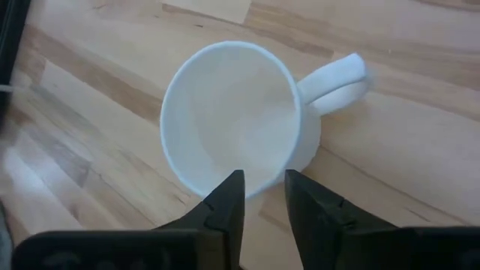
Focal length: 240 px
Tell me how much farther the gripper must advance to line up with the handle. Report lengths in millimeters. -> 31mm
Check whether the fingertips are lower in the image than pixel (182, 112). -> yes
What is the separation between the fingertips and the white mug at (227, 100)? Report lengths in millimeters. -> 79mm
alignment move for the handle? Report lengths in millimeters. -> 38mm to the right; 36mm up
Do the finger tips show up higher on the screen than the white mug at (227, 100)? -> no
